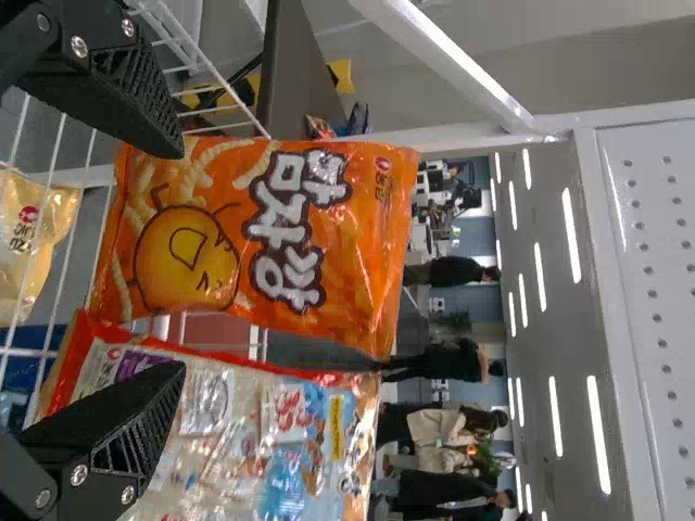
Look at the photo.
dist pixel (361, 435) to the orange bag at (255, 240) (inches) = 6.0
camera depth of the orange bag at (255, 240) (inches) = 11.2
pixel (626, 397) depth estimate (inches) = 10.4
